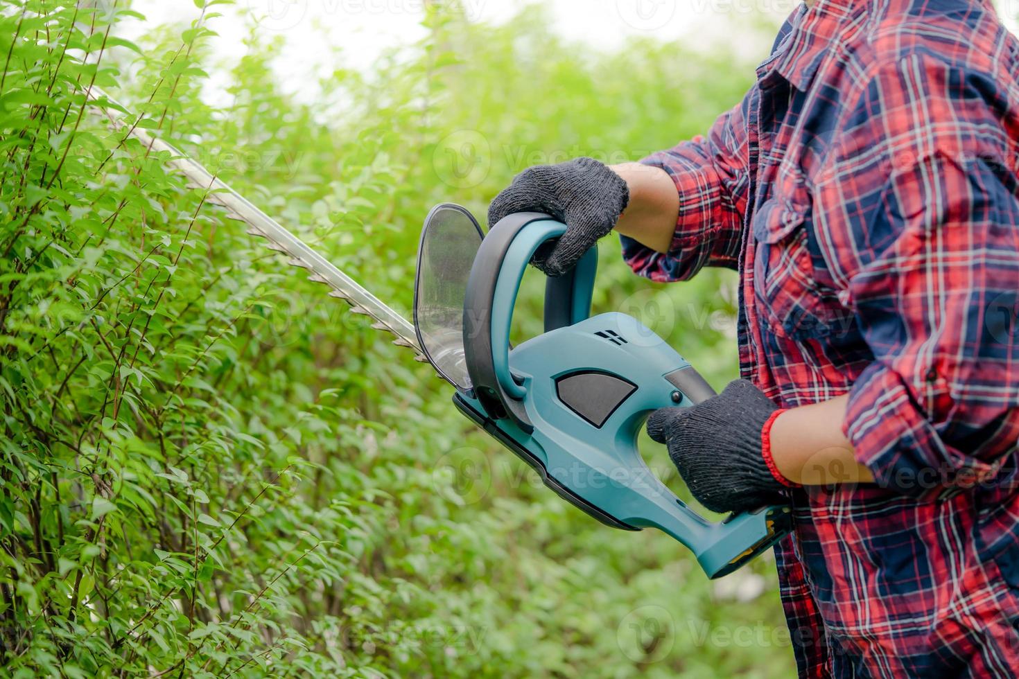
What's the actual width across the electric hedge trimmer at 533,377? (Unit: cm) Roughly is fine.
about 20 centimetres
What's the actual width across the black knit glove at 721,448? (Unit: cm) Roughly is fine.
about 11 centimetres
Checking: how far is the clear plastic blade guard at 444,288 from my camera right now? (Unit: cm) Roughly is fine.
about 123 centimetres
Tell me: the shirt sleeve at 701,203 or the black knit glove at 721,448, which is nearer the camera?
the black knit glove
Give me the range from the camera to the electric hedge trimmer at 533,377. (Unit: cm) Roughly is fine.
about 123 centimetres
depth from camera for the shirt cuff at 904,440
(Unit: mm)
about 958 millimetres
